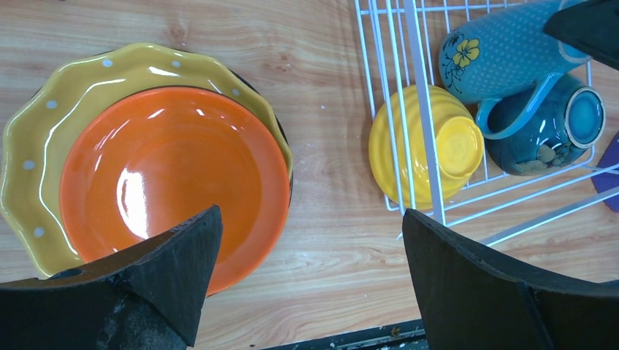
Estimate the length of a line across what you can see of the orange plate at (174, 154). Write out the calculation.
Physical span ~ 14.9 cm
Opposite edges: (69, 155), (286, 213)
Span in the image = sqrt((286 - 69)**2 + (213 - 155)**2) = 225 px
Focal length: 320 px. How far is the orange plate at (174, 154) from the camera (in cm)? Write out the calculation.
Depth = focal length * physical span / span in the image = 320 * 14.9 / 225 = 21.2 cm
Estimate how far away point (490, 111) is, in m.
0.319
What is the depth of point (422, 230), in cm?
12.3
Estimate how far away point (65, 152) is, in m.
0.219
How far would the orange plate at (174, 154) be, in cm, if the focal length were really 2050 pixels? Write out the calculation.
Depth = focal length * physical span / span in the image = 2050 * 14.9 / 225 = 135.8 cm
